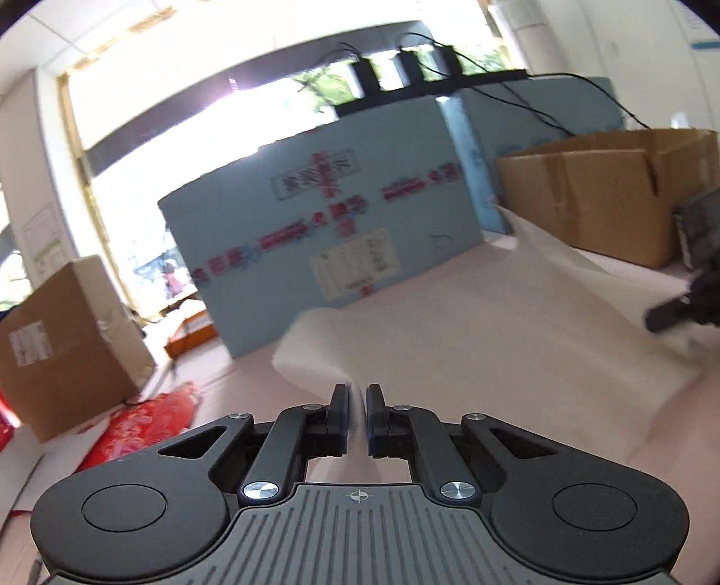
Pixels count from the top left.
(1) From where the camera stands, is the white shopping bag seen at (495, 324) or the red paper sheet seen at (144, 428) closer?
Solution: The white shopping bag
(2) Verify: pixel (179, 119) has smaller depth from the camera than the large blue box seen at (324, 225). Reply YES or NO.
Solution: NO
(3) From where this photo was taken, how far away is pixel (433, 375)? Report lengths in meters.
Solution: 0.28 meters
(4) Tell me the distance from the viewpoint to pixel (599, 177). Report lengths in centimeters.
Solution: 30 centimeters
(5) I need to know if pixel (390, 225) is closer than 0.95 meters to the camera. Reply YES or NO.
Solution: YES
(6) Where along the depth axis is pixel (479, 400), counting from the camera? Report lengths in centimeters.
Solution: 23 centimeters
